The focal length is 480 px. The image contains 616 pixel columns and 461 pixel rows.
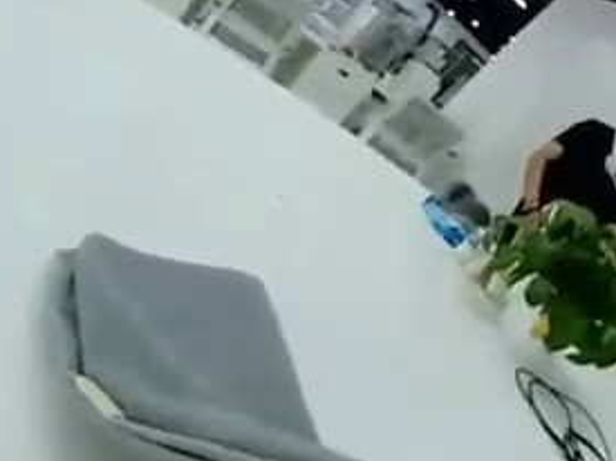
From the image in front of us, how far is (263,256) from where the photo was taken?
493 mm

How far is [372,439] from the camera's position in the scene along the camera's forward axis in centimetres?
36.9

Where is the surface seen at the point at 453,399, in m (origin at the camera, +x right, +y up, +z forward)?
(0.166, -0.196, 0.508)

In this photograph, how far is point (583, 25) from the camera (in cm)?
319.3

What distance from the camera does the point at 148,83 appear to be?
25.22 inches

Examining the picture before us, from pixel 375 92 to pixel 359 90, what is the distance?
0.512 feet

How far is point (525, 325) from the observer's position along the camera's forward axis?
95.1 cm

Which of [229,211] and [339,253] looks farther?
[339,253]

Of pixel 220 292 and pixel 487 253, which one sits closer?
pixel 220 292

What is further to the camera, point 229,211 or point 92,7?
point 92,7

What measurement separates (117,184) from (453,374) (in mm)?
450

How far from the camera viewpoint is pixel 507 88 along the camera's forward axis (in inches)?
137.01

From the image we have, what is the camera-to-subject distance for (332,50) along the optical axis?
2722mm

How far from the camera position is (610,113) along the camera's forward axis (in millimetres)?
2976

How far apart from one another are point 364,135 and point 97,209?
2.707 m

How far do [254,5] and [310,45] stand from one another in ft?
1.394

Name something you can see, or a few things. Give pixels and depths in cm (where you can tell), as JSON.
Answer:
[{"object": "person", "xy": [596, 157], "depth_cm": 161.6}, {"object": "looped black cable", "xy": [567, 426]}, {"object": "grey towel", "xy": [187, 352], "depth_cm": 29.7}, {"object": "potted green plant", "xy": [590, 285], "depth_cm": 69.1}]

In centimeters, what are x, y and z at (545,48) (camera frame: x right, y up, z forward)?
(185.6, 161.1, 341.3)
